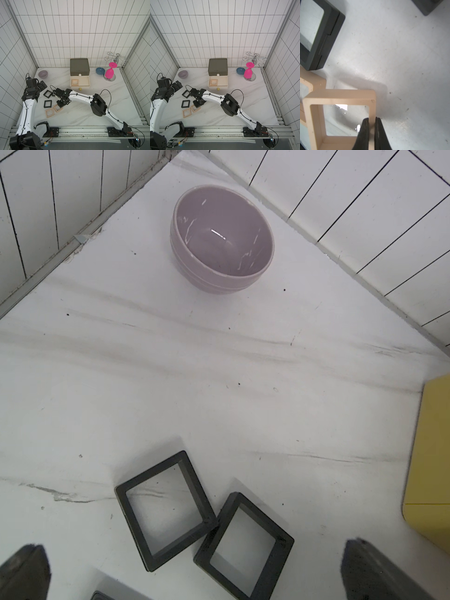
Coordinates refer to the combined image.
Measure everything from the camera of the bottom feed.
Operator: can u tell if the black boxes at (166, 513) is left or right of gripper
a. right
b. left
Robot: b
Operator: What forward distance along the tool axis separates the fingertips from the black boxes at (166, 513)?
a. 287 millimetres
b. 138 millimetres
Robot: b
